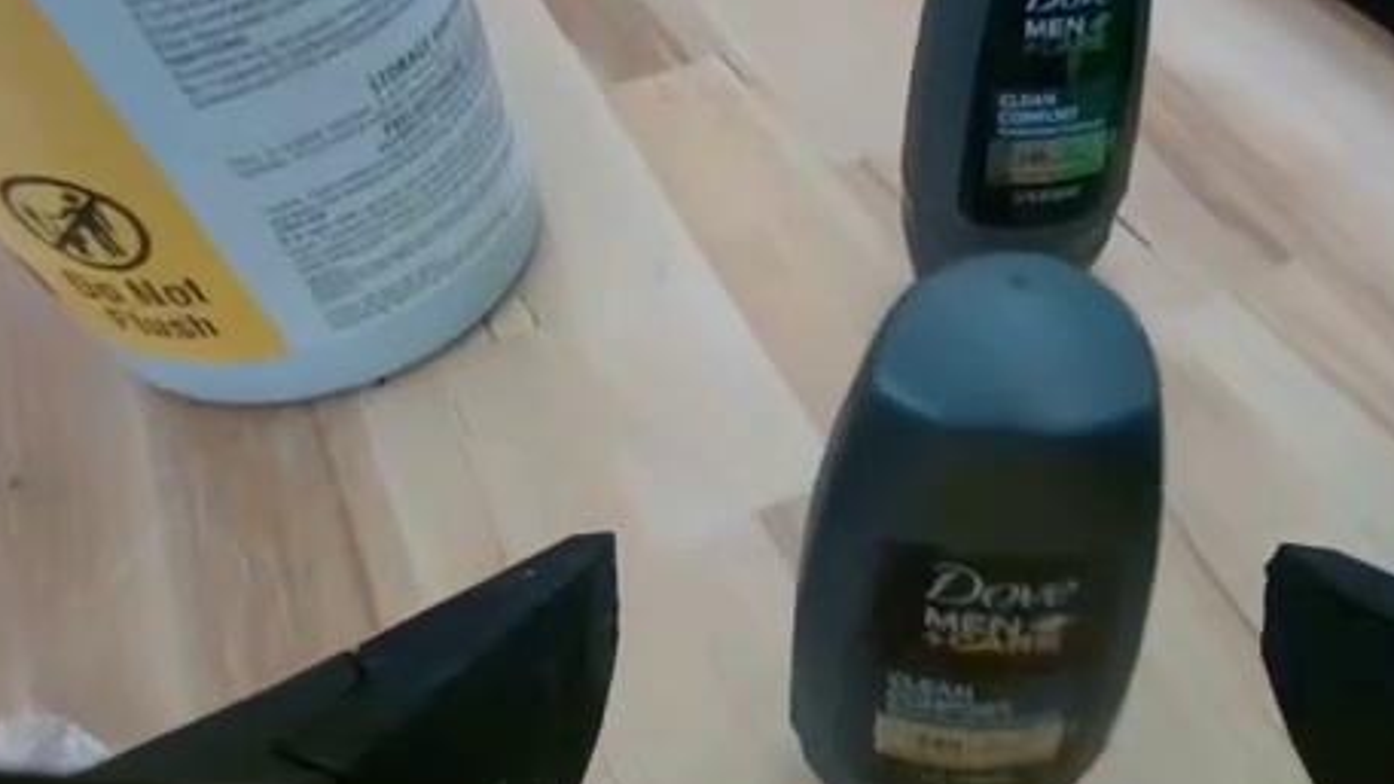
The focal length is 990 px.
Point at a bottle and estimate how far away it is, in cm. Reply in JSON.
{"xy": [980, 553], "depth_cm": 10.1}
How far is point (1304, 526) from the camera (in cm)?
20.6
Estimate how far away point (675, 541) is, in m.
0.203
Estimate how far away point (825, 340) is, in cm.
23.4
